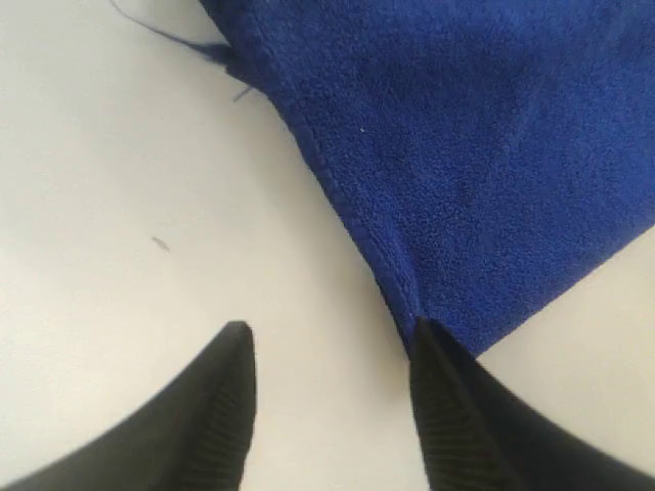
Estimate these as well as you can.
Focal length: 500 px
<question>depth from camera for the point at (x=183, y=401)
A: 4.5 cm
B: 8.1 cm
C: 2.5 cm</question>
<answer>B</answer>
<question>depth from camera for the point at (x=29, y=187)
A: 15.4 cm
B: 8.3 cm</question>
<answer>A</answer>
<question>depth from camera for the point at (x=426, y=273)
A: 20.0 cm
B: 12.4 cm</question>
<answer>A</answer>
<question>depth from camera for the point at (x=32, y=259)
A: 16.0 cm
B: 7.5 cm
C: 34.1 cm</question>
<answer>A</answer>
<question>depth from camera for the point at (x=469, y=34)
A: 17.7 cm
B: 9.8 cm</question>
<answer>A</answer>
